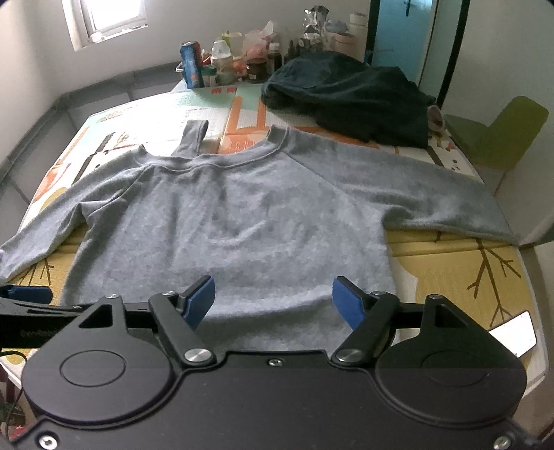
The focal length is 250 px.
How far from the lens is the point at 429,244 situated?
1.182 ft

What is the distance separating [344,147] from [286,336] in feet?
1.23

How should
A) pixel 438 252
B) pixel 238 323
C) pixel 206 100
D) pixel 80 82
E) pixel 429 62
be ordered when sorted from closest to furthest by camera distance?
1. pixel 238 323
2. pixel 438 252
3. pixel 206 100
4. pixel 80 82
5. pixel 429 62

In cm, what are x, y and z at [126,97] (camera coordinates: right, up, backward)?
(-95.3, 77.7, -136.8)

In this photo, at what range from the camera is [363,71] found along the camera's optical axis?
1.751 ft

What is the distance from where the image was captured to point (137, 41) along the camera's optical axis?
3.651ft

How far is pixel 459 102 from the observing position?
4.513 feet

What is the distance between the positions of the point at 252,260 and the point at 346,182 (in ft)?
0.69

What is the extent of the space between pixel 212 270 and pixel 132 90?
156.3cm

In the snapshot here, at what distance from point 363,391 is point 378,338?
0.90 inches

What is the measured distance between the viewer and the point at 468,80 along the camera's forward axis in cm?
120.6

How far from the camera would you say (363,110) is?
0.50 m

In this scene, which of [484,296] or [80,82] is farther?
[80,82]

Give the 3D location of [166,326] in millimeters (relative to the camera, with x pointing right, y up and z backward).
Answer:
(-32, -33, -68)

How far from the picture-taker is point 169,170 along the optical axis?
0.44 m

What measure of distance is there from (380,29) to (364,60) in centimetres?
205.8

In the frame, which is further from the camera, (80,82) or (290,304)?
(80,82)

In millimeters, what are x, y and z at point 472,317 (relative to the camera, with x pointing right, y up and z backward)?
(300, -151, -279)

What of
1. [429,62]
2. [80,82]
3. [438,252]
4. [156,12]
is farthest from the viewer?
[429,62]

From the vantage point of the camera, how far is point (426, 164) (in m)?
0.46

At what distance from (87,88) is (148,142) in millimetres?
1359

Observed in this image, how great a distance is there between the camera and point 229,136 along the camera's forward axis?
542 mm
